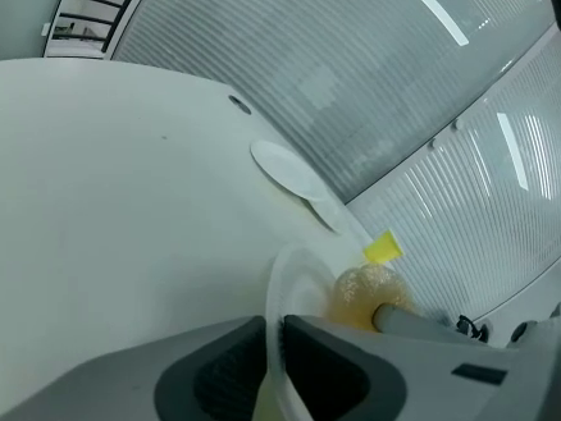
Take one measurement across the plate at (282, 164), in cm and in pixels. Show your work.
Actual size: about 16.5 cm
Edge pixels: (254, 142), (325, 199)
Size in the image = sqrt((325 - 254)^2 + (199 - 142)^2) = 91 px
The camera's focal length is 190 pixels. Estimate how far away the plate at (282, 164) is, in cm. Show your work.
Distance = focal length * actual size / size in the image = 190 * 16.5 / 91 = 34.5 cm
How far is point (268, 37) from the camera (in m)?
0.427
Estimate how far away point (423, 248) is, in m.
0.614
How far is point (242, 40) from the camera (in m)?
0.442
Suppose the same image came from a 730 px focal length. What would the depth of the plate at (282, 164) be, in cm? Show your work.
Distance = focal length * actual size / size in the image = 730 * 16.5 / 91 = 132.4 cm
